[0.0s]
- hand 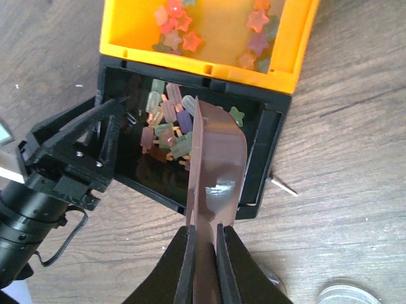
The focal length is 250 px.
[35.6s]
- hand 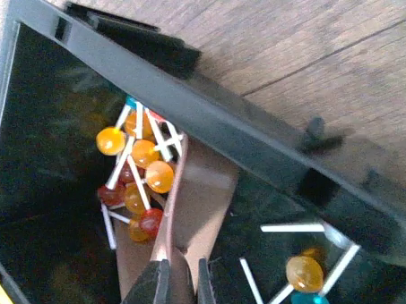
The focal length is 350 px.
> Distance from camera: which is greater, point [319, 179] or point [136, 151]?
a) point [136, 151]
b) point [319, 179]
a
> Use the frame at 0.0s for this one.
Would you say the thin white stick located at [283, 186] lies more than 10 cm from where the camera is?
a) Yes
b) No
a
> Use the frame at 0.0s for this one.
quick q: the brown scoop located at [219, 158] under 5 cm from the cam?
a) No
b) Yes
a
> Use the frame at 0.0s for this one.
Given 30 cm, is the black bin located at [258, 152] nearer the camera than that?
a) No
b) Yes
b
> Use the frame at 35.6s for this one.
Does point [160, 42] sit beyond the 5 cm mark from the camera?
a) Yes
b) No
a
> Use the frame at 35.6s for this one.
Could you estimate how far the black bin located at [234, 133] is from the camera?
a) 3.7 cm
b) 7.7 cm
b
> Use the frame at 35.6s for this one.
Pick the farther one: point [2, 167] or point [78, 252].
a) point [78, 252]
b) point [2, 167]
a
